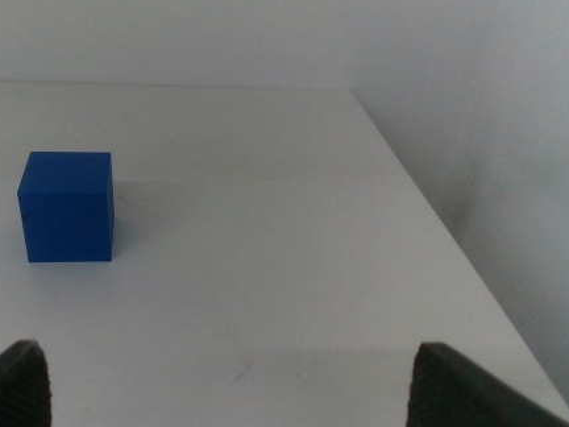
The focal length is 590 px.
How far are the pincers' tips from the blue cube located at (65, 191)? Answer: That's about 25.4 centimetres.
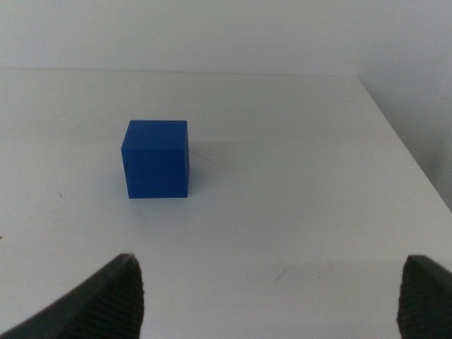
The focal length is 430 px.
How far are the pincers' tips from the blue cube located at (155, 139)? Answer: That's about 26.8 centimetres.
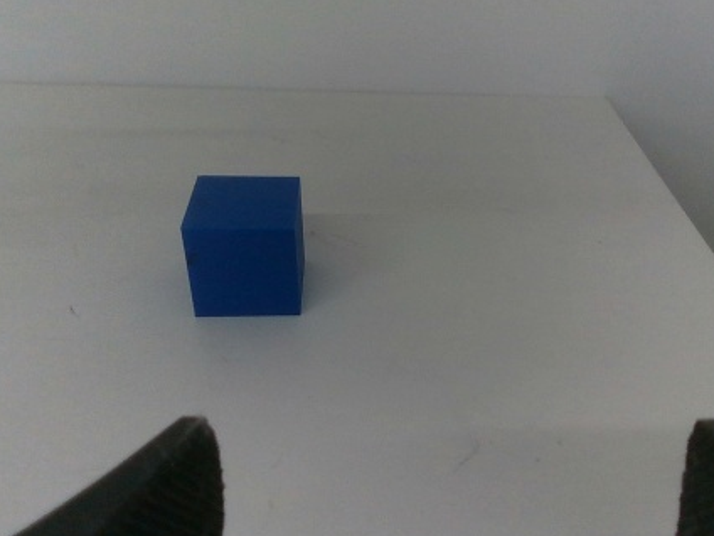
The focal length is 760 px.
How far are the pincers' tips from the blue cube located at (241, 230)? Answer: That's about 25.3 centimetres.
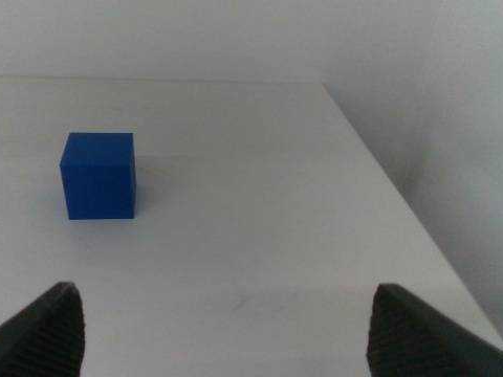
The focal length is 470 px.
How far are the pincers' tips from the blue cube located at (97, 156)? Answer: That's about 26.6 centimetres.
